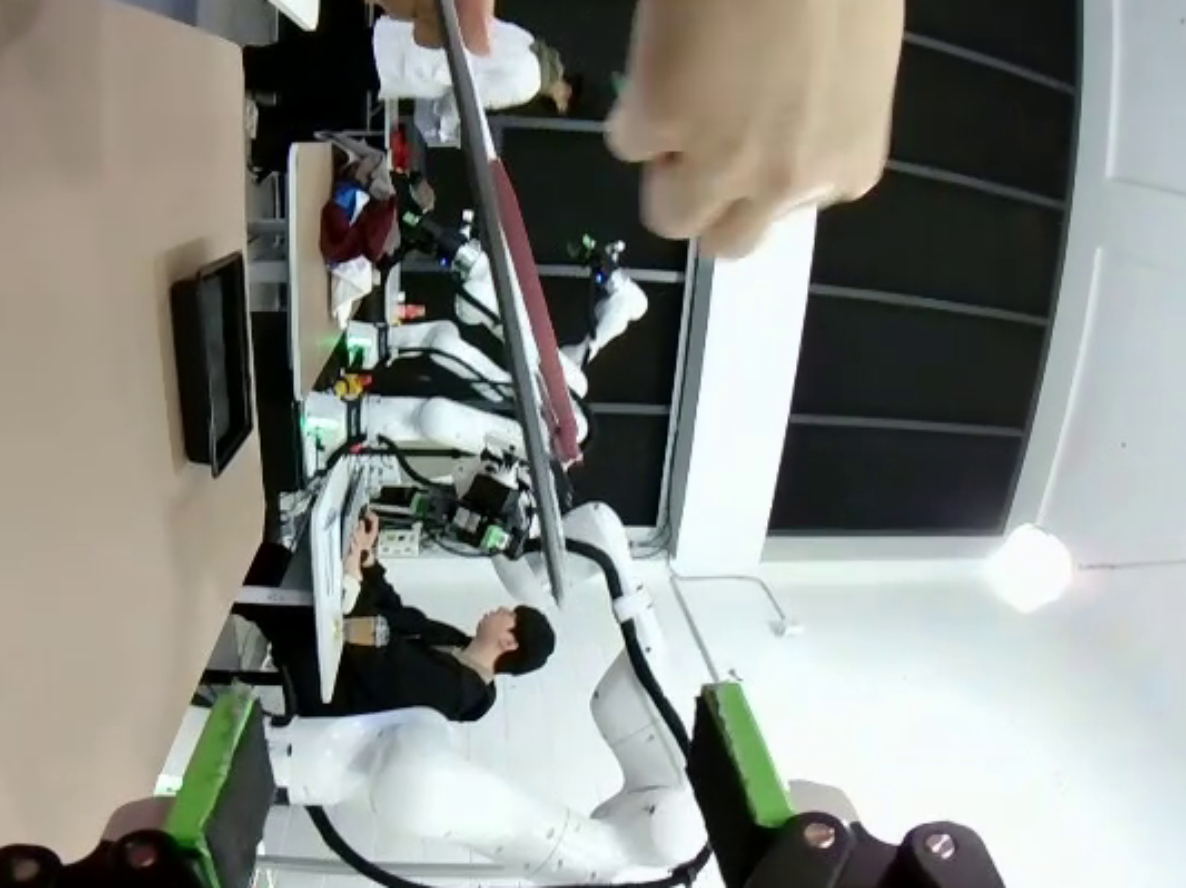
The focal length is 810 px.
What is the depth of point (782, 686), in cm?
433.1
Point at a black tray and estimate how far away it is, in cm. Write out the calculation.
Location: (208, 303)
Edges: (206, 268), (221, 470)
Size in the image = √((221 − 206)² + (470 − 268)²) = 203 px
Actual size ≈ 18.1 cm
Depth = focal length × actual size ÷ size in the image = 810 × 18.1 ÷ 203 = 72.2 cm
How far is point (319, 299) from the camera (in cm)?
195.7
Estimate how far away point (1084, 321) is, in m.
4.461
